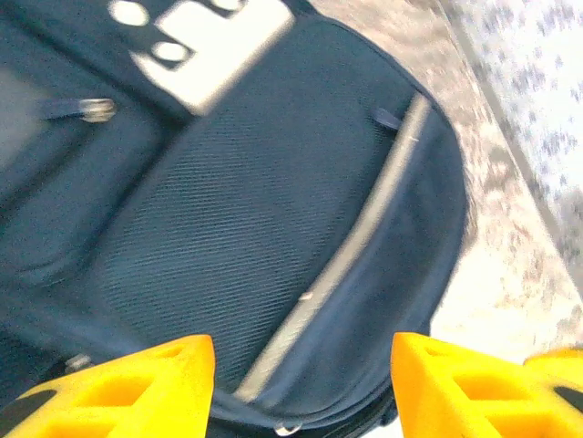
Q: How much deeper does point column 562, row 46 sit in the image than point column 206, row 119? Measure in cm. Round it. Just the number.
A: 31
Q: Between point column 206, row 119 and the student bag at column 254, row 238, how far is it? Measure in cm. Round it. Just the number.
A: 7
Q: How far away does the student bag at column 254, row 238 sit from the point where this was shot? Measure in cm. Round it. Just the number.
A: 20
